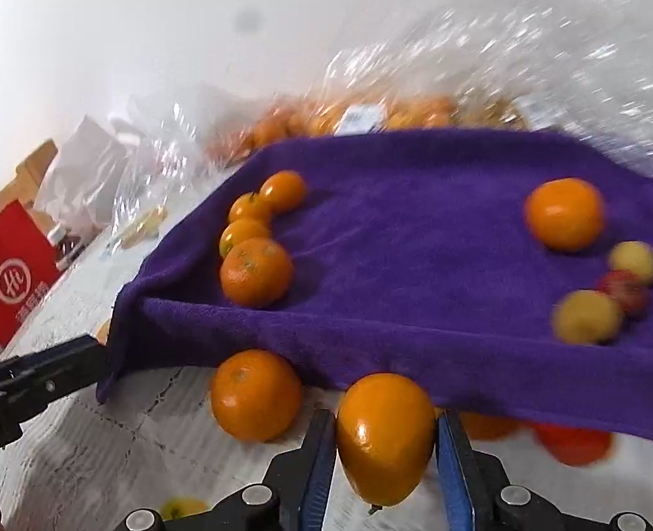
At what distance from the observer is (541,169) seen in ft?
0.810

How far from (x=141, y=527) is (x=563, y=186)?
222 mm

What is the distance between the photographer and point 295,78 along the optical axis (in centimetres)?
48.9

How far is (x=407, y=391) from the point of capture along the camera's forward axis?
0.363ft

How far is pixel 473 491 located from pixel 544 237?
0.155 m

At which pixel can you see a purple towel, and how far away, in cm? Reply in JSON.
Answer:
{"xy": [442, 265], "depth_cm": 20.5}

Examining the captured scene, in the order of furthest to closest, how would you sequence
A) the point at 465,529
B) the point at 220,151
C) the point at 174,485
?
the point at 220,151 > the point at 174,485 > the point at 465,529

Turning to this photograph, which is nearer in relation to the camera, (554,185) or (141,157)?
(554,185)

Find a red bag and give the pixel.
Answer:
[8,278]

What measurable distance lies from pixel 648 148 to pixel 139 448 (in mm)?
357

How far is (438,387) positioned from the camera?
13.9 cm

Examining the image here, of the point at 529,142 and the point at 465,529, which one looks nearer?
the point at 465,529

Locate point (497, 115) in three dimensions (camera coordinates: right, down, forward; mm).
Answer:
(140, -134, 297)

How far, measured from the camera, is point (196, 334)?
0.189 metres

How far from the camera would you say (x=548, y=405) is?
120mm

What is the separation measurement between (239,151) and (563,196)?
0.347 metres

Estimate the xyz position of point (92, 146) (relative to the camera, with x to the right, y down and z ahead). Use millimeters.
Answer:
(-378, -200, 528)

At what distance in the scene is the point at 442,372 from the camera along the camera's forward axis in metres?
0.134

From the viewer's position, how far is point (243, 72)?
0.513 metres
